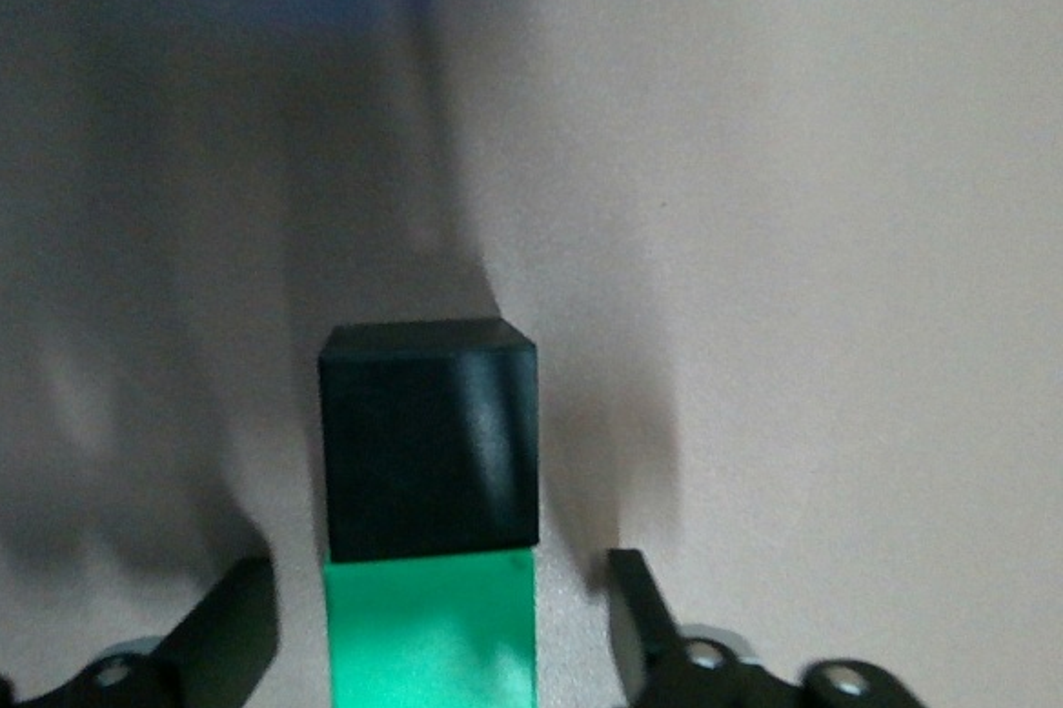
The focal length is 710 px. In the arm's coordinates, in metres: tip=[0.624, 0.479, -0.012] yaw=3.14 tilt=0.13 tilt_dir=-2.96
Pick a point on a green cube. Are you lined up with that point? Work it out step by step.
Green cube: at (434, 634)
Spot straight below the gripper: (438, 574)
Offset right in the picture ≈ -0.003 m
Offset up in the picture ≈ 0.012 m (measured in the arm's xy plane; from this camera angle, the point appears below the landing spot)
Picture right, in the arm's axes = (cos(yaw), sin(yaw)) = (cos(3.14), sin(3.14)) = (-1.000, 0.002)
Picture up, in the arm's axes = (-sin(yaw), cos(yaw)) = (-0.002, -1.000)
Move = offset right * picture right + offset up * picture up = -0.003 * (-1.000, 0.002) + 0.012 * (-0.002, -1.000) = (0.003, -0.012) m
Target = tip + move = (0.624, 0.479) + (0.003, -0.012) = (0.627, 0.467) m
Distance to move = sqrt(0.003^2 + (-0.012)^2) = 0.012 m
Lined up (within 0.02 m)? 0.012 < 0.02, so yes
